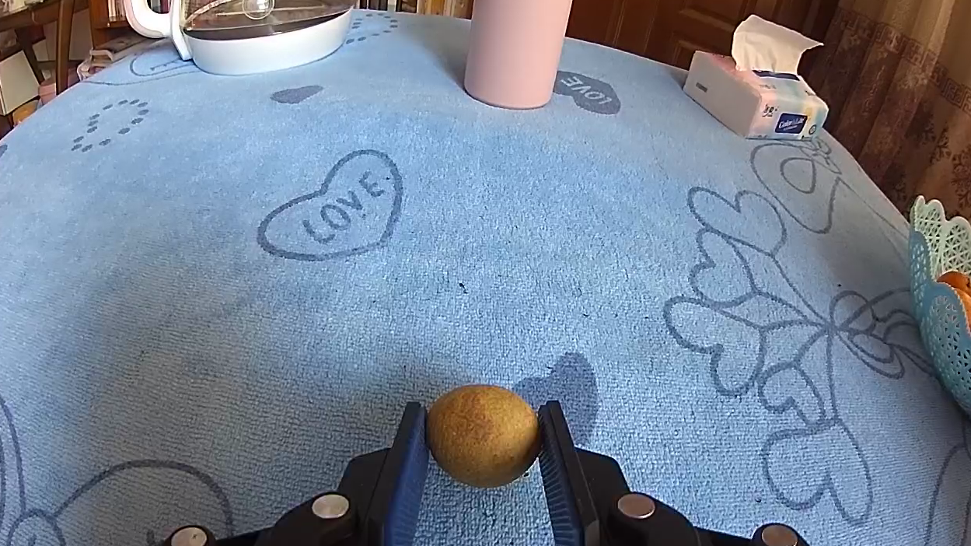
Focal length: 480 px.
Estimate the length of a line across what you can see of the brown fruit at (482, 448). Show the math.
Real size ≈ 2.5 cm
Edge pixels: (482, 385), (482, 487)
Size in pixels = 487 - 385 = 102 px
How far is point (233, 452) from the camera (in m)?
0.122
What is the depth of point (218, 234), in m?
0.181
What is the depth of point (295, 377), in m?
0.144
